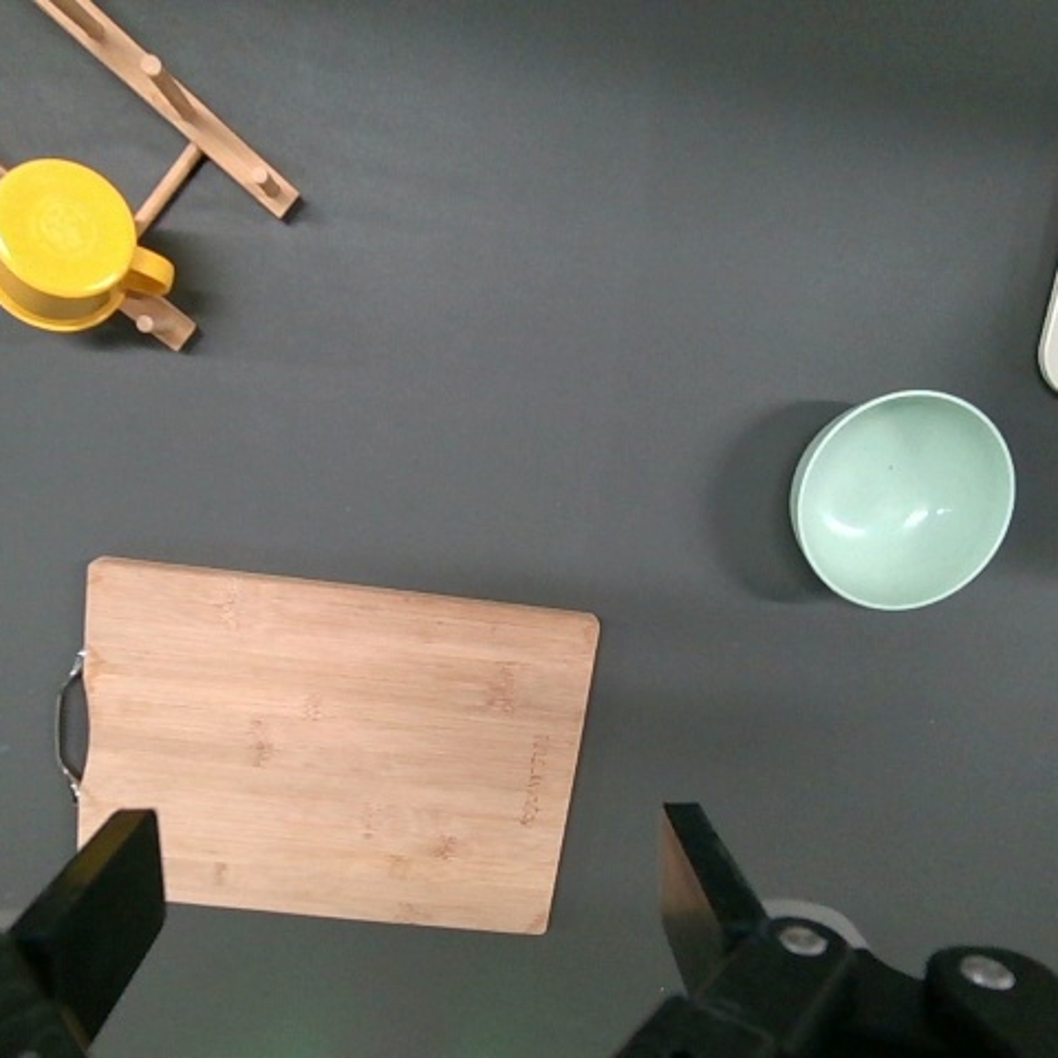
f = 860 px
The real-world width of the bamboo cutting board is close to 32.4 centimetres.
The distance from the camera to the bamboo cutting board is 57.4 centimetres.
